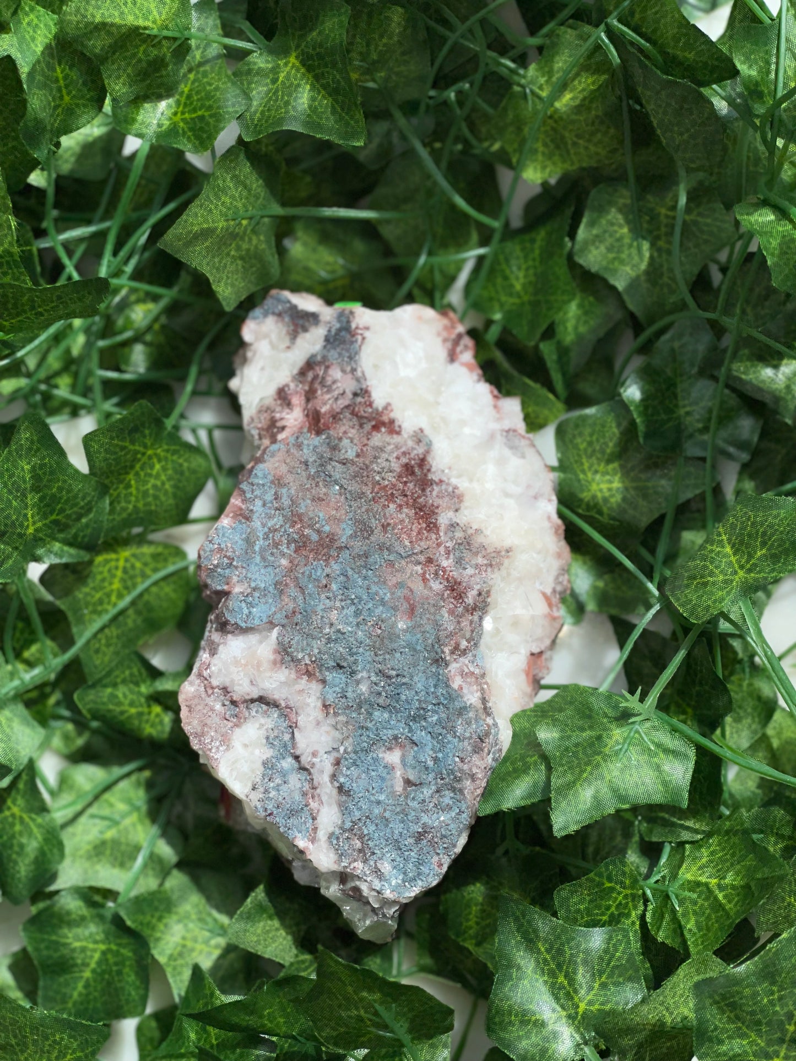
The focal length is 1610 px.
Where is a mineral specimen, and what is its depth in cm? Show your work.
Location: (372, 594)
Endpoints: (361, 934), (382, 313)
Size in the image = sqrt((382 - 361)^2 + (934 - 313)^2) = 621 px
Physical size: about 16.0 cm
Distance from the camera = focal length * physical size / size in the image = 1610 * 16.0 / 621 = 41.5 cm
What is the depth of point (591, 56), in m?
0.418
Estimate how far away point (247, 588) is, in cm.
41.4
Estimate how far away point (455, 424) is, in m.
0.426
